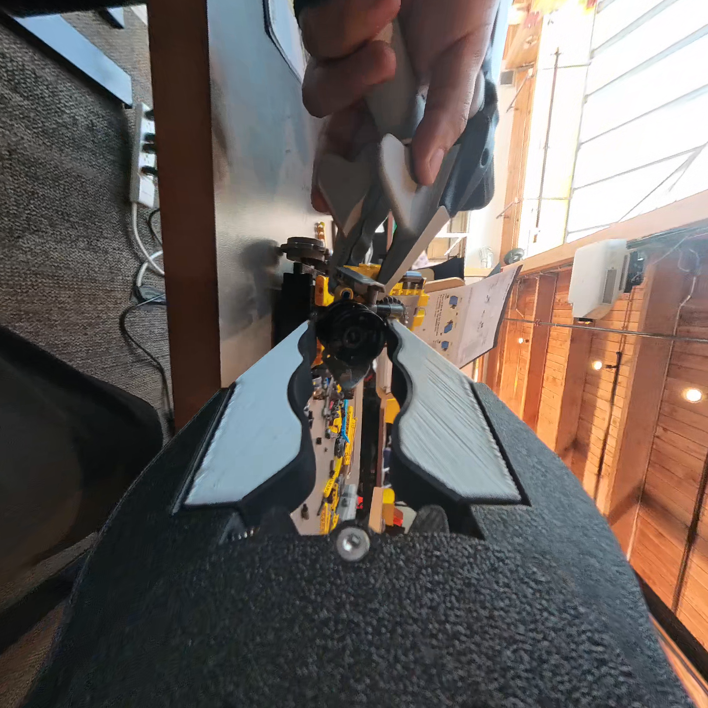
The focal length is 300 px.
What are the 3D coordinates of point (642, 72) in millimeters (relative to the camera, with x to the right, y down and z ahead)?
(4850, -4720, 4987)

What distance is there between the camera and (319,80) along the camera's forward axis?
0.513ft

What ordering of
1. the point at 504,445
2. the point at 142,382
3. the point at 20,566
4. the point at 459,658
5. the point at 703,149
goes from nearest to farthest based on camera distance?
the point at 459,658 → the point at 504,445 → the point at 20,566 → the point at 142,382 → the point at 703,149

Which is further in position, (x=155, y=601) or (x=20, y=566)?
(x=20, y=566)

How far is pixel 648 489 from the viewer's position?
3.136 m

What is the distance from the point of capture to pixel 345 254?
0.194 m

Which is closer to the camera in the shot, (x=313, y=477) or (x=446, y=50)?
(x=313, y=477)

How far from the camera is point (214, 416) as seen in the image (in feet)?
0.270

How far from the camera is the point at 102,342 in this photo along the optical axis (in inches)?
30.84

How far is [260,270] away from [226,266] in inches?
1.75

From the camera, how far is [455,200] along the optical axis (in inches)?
6.69

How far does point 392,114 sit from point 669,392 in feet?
13.879

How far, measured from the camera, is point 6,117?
573 mm

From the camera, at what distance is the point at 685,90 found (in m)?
4.404

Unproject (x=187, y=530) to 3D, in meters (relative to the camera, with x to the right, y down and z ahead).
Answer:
(-0.032, 0.034, 0.057)

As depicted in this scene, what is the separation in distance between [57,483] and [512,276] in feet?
3.131

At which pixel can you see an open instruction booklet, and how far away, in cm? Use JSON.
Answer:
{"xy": [471, 318], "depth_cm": 80.2}
